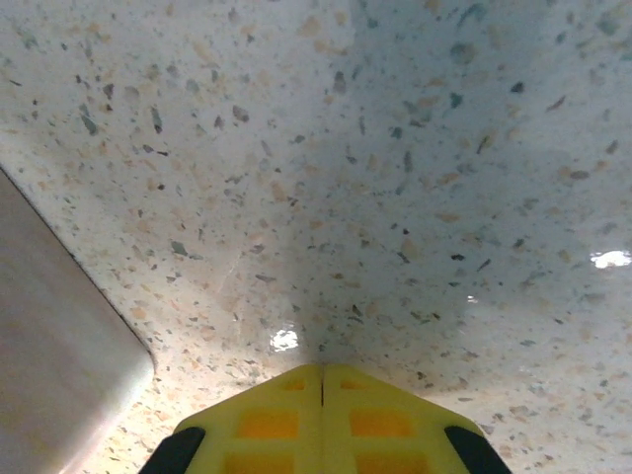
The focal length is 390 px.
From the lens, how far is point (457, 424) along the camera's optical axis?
64 mm

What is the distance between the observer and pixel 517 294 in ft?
0.241

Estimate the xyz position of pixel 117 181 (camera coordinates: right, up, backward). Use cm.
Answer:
(-4.4, 1.3, -8.4)

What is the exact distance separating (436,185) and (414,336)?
3.4cm

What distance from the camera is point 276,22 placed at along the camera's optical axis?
6.2 centimetres

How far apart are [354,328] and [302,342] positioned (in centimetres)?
1.4

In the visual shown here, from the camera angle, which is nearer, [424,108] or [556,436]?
[424,108]

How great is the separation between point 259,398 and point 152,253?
0.042 meters

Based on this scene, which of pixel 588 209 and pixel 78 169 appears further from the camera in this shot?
pixel 78 169

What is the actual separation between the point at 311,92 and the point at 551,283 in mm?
55

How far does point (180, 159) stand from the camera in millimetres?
78

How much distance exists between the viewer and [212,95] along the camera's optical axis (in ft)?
0.230

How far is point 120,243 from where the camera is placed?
0.301ft

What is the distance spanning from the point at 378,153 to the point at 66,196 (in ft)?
0.238

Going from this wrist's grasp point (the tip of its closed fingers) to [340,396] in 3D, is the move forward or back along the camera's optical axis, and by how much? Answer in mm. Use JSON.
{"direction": "back", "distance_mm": 19}

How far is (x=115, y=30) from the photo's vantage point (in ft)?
0.226

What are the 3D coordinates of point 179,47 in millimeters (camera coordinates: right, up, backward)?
(-24, 34, -67)

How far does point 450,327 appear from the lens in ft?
0.263

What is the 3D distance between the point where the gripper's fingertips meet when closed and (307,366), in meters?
0.009

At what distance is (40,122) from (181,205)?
0.035 m

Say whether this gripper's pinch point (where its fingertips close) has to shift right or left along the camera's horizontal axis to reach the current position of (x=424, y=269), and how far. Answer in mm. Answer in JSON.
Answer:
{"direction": "right", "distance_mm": 19}

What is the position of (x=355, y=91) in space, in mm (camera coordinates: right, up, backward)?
(6, 25, -64)

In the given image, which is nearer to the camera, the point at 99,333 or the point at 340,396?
the point at 340,396

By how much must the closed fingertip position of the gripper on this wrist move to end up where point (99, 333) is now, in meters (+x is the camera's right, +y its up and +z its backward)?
(-0.056, 0.011, -0.003)

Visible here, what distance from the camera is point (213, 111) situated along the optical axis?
0.071 meters
